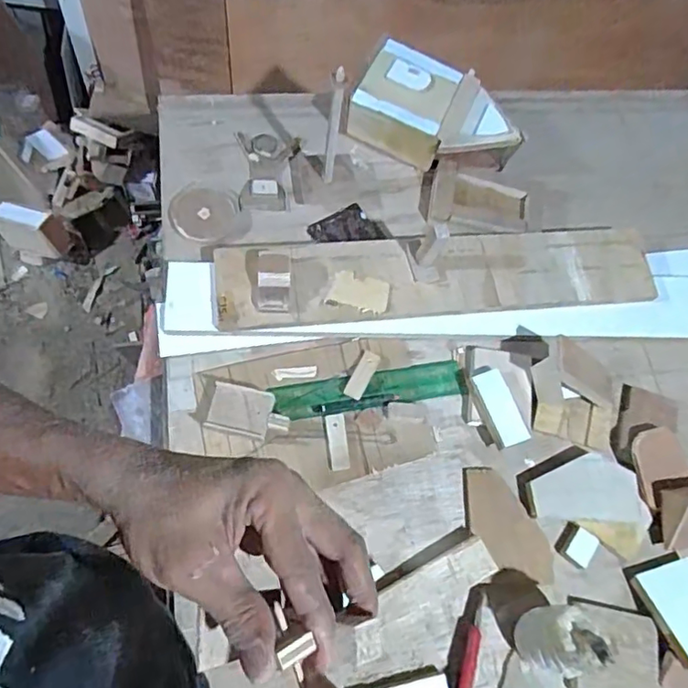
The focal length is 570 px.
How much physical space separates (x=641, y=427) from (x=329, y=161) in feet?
1.787

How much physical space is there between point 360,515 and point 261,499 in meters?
0.434

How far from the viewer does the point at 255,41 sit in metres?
1.167

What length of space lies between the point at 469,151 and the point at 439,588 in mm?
592

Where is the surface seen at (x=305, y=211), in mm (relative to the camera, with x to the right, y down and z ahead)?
(-55, -189, 810)

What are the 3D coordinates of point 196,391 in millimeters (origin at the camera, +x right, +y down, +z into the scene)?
(-187, 60, 720)

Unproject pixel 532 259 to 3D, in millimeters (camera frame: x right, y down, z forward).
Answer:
(262, -117, 787)

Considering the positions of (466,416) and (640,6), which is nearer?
(466,416)

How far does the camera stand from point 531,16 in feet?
4.453

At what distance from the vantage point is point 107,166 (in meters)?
1.400

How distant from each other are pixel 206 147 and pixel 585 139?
0.606 m

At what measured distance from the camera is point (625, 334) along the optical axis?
0.786 metres

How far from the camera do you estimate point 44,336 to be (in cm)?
143.6

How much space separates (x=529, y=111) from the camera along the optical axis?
94.8 cm

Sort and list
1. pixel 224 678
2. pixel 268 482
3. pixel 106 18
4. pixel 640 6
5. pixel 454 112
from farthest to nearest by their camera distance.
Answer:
1. pixel 640 6
2. pixel 106 18
3. pixel 454 112
4. pixel 224 678
5. pixel 268 482

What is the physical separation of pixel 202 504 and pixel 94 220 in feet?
4.703

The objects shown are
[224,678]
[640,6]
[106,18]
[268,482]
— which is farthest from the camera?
[640,6]

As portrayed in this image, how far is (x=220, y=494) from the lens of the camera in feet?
0.880

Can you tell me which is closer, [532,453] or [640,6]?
[532,453]

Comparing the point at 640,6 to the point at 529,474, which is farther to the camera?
the point at 640,6

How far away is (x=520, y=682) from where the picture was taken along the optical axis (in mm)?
622

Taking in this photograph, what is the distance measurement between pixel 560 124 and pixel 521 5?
601 mm

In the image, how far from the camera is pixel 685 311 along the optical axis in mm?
812
